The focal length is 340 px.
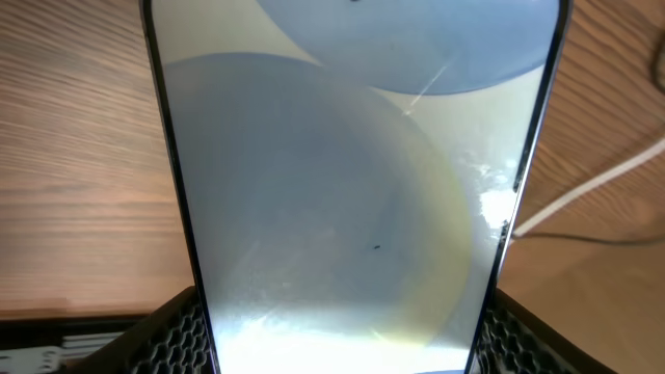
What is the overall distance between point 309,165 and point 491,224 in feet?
0.140

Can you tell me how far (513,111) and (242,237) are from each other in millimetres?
63

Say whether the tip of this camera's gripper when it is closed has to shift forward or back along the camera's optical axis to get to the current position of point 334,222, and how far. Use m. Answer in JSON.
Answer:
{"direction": "back", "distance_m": 0.019}

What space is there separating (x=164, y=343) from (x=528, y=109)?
9.1cm

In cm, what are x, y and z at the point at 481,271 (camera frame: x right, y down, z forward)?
(3.6, 2.0, 8.0)

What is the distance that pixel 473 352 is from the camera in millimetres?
92

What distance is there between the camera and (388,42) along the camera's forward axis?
60 mm

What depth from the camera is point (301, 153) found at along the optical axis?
69mm

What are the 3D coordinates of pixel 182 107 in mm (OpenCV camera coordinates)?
(-29, -16, 66)

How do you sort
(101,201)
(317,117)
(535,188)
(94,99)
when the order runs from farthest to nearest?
1. (535,188)
2. (101,201)
3. (94,99)
4. (317,117)

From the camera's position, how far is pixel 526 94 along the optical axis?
6.4 cm

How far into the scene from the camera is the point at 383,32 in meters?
0.060

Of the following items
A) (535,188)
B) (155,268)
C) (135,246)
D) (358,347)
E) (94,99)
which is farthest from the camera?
(535,188)

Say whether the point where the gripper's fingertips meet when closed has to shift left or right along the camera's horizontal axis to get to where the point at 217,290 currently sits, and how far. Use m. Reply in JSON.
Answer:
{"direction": "left", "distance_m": 0.028}

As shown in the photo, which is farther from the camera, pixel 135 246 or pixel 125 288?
pixel 125 288

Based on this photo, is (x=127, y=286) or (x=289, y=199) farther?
(x=127, y=286)

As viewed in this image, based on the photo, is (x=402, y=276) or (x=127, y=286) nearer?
(x=402, y=276)

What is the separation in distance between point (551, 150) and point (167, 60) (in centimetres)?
39.7

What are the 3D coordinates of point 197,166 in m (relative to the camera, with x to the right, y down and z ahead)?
(-0.028, -0.004, 0.071)

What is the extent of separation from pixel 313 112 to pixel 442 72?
0.025m

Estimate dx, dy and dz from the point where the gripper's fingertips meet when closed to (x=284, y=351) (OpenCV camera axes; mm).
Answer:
(-13, 12, -1)

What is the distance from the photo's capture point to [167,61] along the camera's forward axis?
0.204 feet

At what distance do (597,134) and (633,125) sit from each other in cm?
4.6

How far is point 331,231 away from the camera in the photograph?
7.7 cm

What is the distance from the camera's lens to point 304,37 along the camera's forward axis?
0.197 feet

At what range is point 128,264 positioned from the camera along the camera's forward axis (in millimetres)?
300

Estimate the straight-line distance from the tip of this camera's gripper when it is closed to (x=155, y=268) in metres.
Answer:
0.280
